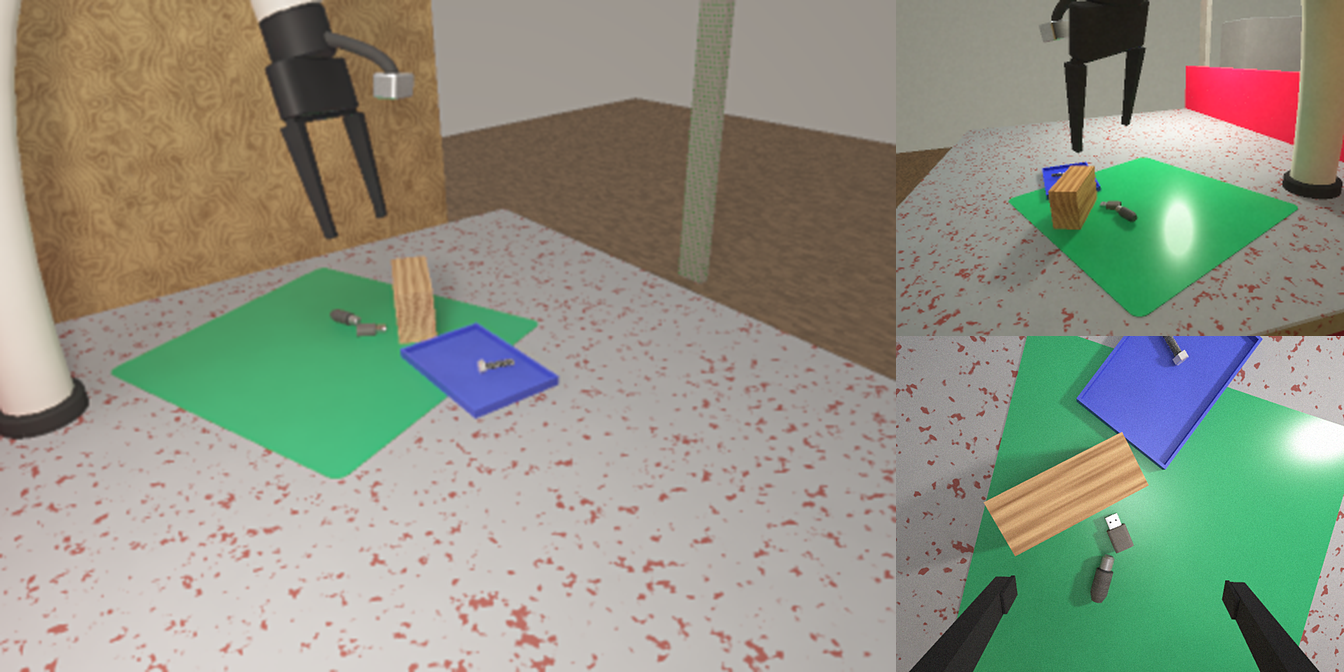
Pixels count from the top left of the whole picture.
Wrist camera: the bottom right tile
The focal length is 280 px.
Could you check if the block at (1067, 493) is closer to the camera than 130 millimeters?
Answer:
No.
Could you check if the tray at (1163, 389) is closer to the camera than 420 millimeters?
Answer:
Yes.
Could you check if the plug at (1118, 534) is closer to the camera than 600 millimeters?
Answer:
Yes.
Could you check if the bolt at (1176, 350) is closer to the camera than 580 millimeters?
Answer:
Yes.
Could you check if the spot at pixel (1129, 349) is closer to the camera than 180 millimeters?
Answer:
No.
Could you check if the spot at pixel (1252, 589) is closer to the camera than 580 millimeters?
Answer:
Yes.
